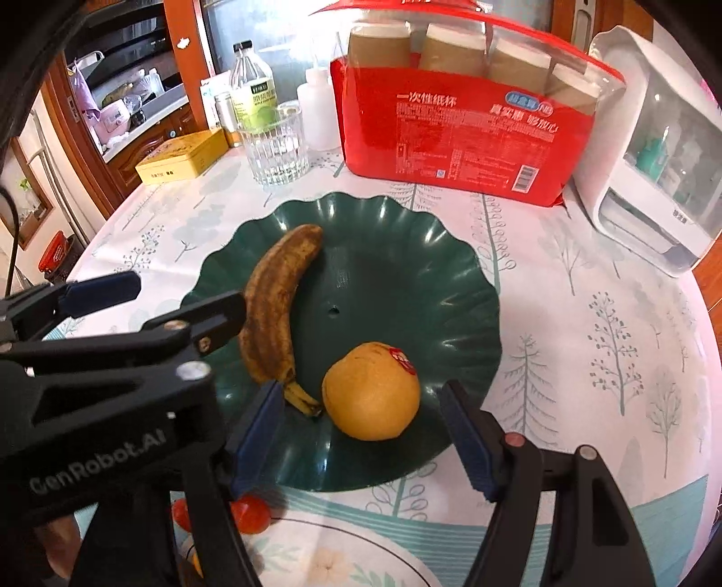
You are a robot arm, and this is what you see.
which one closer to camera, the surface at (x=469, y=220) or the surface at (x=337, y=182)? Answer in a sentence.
In this photo, of the surface at (x=469, y=220) and the surface at (x=337, y=182), the one closer to the camera is the surface at (x=469, y=220).
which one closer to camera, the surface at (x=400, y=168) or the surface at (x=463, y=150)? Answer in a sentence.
In this photo, of the surface at (x=400, y=168) and the surface at (x=463, y=150), the one closer to the camera is the surface at (x=463, y=150).
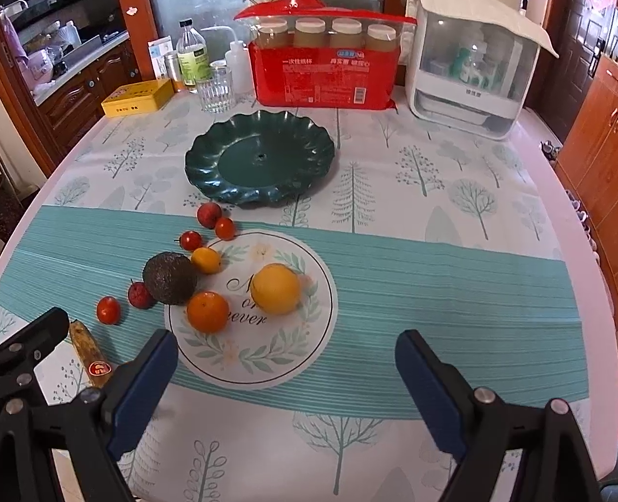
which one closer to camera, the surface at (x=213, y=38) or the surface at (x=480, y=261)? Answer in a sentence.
In this photo, of the surface at (x=213, y=38) and the surface at (x=480, y=261), the one closer to the camera is the surface at (x=480, y=261).
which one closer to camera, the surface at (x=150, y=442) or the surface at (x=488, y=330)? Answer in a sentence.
In this photo, of the surface at (x=150, y=442) and the surface at (x=488, y=330), the one closer to the camera is the surface at (x=150, y=442).
